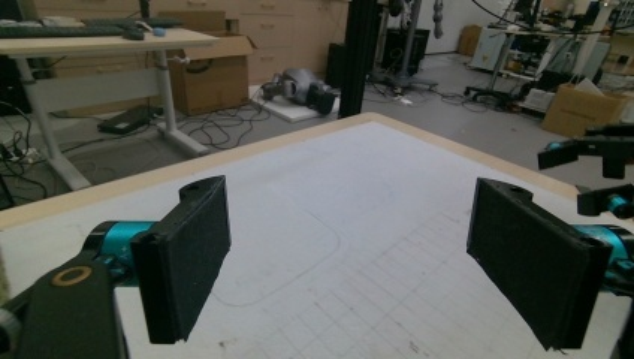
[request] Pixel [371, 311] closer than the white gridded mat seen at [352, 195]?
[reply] Yes.
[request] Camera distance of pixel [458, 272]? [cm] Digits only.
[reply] 32.3
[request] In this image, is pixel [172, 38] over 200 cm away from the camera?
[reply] No.
